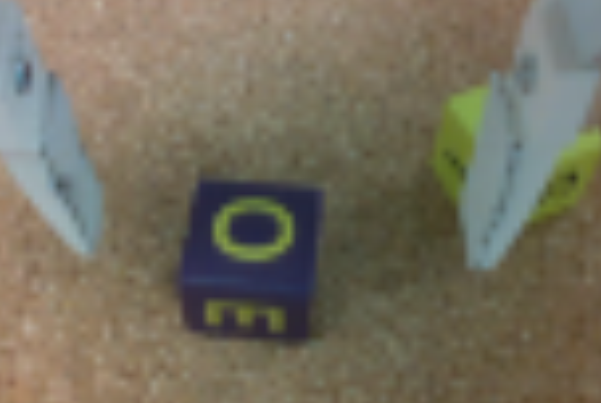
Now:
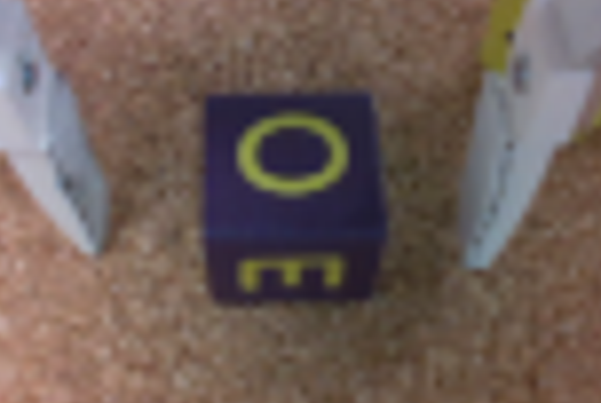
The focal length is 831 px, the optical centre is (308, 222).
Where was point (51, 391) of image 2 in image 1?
[57, 381]
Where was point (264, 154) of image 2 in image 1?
[233, 227]
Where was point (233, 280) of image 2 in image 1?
[201, 316]
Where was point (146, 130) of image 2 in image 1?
[160, 194]
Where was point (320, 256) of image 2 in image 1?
[266, 307]
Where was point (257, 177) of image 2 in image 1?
[224, 242]
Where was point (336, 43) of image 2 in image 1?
[318, 141]
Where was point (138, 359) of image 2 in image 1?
[125, 366]
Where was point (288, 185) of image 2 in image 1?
[246, 252]
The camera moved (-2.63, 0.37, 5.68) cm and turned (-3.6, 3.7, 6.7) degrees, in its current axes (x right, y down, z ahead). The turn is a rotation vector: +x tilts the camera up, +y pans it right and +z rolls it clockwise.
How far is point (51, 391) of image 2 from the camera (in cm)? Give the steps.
Same point in image 1: (57, 381)
Lens distortion: small
Corrected for the turn = (57, 381) rotated by (3.6, -3.7, -6.7) degrees = (18, 362)
Shift in x = 18 − 51 = -33 px
Pixels from centre = 18 − 308 = -290 px
Depth = (focal length × move right − pixels from centre × move ahead) / shift = (831 × (-2.63) − (-290) × 5.68) / (-33) = (-2185.53 − (-1647.2)) / (-33) = -538.33 / (-33) = 16.3 cm
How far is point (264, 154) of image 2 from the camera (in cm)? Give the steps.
Same point in image 1: (233, 227)
Lens distortion: small
Corrected for the turn = (233, 227) rotated by (3.6, -3.7, -6.7) degrees = (177, 187)
Shift in x = 177 − 264 = -87 px
Pixels from centre = 177 − 308 = -131 px
Depth = (focal length × move right − pixels from centre × move ahead) / shift = (831 × (-2.63) − (-131) × 5.68) / (-87) = (-2185.53 − (-744.08)) / (-87) = -1441.45 / (-87) = 16.6 cm
